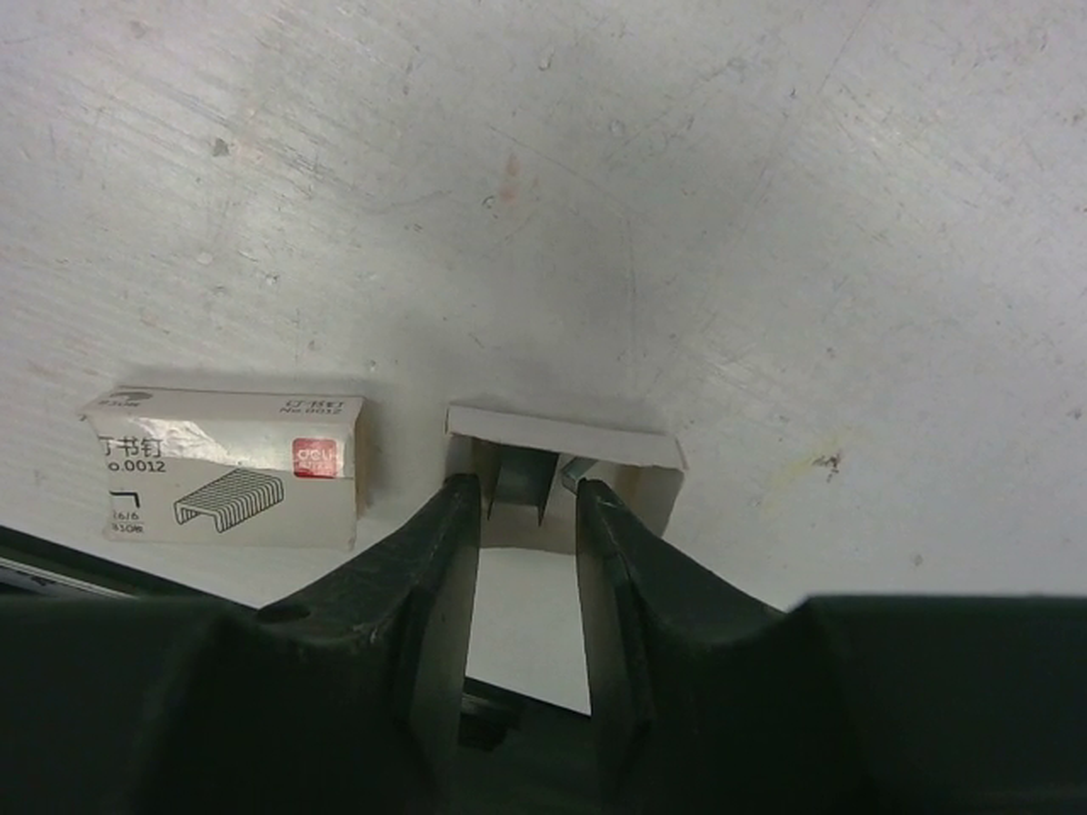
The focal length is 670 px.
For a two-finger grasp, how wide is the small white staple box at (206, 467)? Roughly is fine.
3 cm
